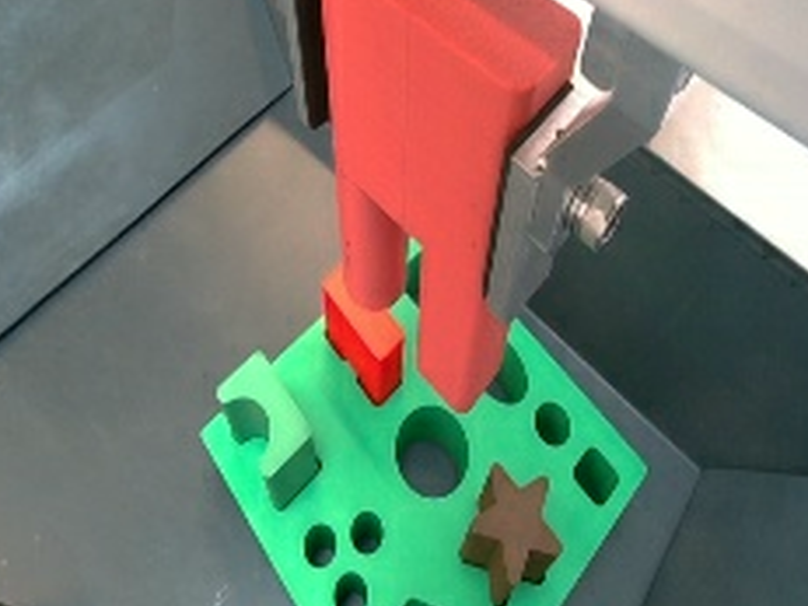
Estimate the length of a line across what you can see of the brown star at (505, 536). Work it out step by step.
Real size ≈ 4.9 cm
Edge pixels: (474, 525), (556, 554)
Size in the image = √((556 − 474)² + (554 − 525)²) = 87 px
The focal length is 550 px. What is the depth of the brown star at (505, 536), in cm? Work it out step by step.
Distance from the camera = focal length × real size / size in the image = 550 × 4.9 / 87 = 31.0 cm
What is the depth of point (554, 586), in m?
0.354
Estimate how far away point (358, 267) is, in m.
0.183
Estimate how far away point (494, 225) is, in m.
0.124
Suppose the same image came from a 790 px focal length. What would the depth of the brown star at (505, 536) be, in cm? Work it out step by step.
Distance from the camera = focal length × real size / size in the image = 790 × 4.9 / 87 = 44.5 cm
